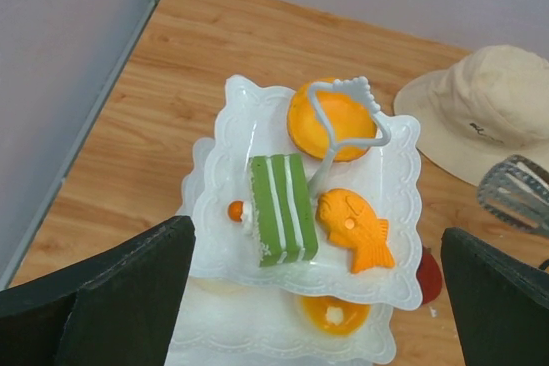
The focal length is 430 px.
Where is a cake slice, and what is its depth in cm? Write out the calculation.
Pixel: (282, 210)
Edges: (276, 154), (289, 262)
Apparent size = sqrt((289 - 276)^2 + (262 - 154)^2) = 109 px
Physical size ≈ 6.7 cm
Depth = focal length * physical size / apparent size = 430 * 6.7 / 109 = 26.4 cm
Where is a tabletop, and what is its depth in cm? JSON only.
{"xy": [157, 96], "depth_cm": 61.0}
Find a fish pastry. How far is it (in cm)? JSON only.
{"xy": [355, 227], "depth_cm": 27.3}
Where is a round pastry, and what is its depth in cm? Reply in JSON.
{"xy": [350, 119], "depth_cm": 28.9}
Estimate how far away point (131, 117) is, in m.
0.588
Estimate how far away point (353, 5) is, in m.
0.728
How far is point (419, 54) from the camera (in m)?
0.742
